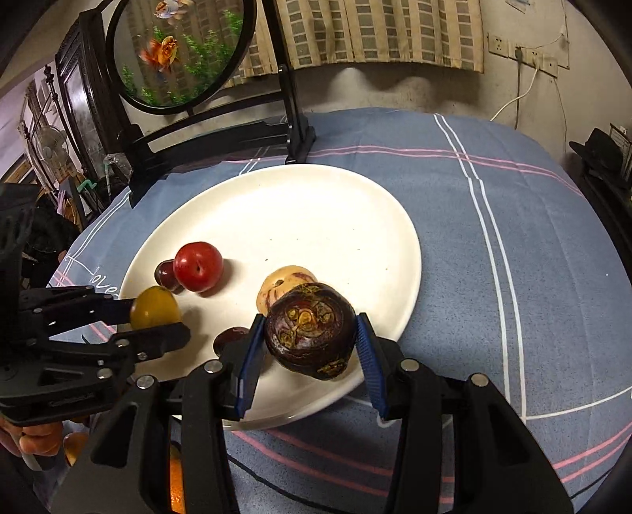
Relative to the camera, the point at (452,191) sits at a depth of 207 millimeters.
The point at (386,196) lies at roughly 187 millimeters from the camera.
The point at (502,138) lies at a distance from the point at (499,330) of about 336 millimeters.
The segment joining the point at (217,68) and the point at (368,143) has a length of 246 millimeters.
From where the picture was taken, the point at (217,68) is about 247 millimeters away.
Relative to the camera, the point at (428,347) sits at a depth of 130 millimeters.
